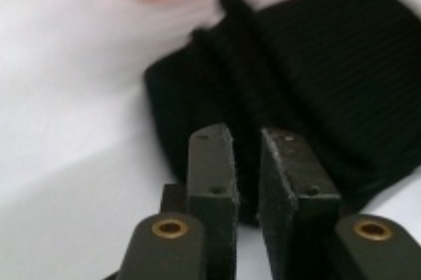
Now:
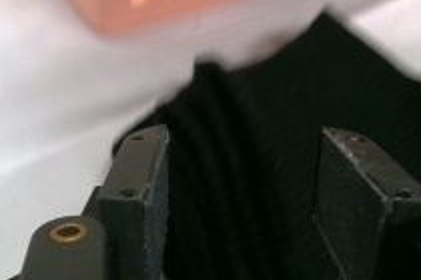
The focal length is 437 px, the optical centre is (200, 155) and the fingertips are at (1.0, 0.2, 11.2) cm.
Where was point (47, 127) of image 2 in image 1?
[101, 79]
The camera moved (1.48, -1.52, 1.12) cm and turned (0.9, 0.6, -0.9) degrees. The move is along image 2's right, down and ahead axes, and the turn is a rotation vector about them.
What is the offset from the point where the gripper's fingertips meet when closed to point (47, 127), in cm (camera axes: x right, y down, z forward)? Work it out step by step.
In image 1: (101, 79)
Lens distortion: small
Without the rotation = (101, 79) rotated by (-0.9, -0.6, 0.9) degrees = (98, 84)
Disparity in x = 98 - 47 = 51 px
Pixels from centre = 98 - 200 = -102 px
Depth = (focal length * move right - pixels from centre * move ahead) / disparity = (437 * 1.48 - (-102) * 1.12) / 51 = (646.76 - (-114.24)) / 51 = 761 / 51 = 14.9 cm
Right of the camera = (x - centre x) * depth / focal length = (47 - 200) * 14.9 / 437 = -5.2 cm
Down from the camera = (y - centre y) * depth / focal length = (127 - 155) * 14.9 / 437 = -1.0 cm
Offset = (right, down, depth) - fingertips = (-5.2, -1.0, 14.9) - (1.0, 0.2, 11.2) = (-6.2, -1.2, 3.7) cm
If I closed now, would that point be between the fingertips? no
